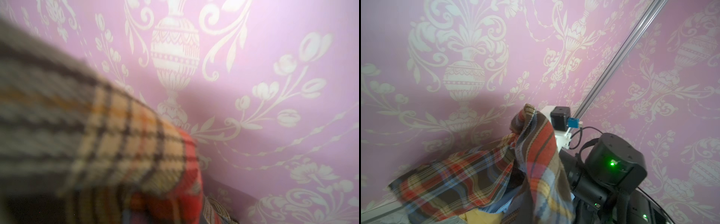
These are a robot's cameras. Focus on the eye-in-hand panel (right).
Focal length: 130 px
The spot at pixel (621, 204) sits 17.2 cm from the camera.
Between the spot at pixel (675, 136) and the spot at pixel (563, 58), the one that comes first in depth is the spot at pixel (563, 58).
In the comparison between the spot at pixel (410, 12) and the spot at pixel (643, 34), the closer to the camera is the spot at pixel (410, 12).
